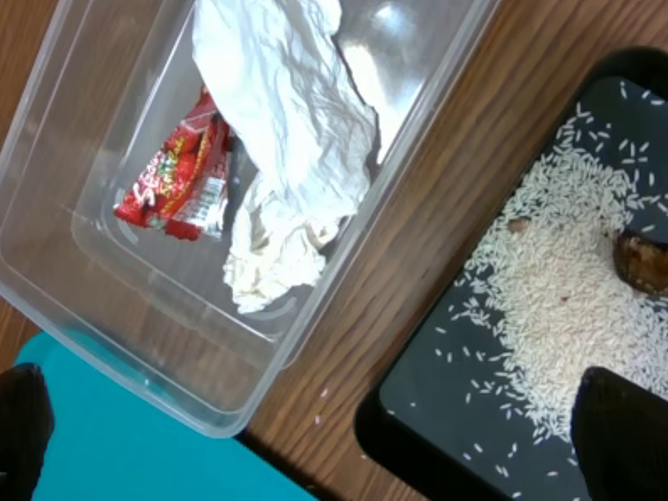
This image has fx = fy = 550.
Lining my fingers up with the black tray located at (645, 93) takes a sideways move of 18.4 centimetres to the right.
The along-axis distance from the fingertips to the black tray works out to 22.5 centimetres.
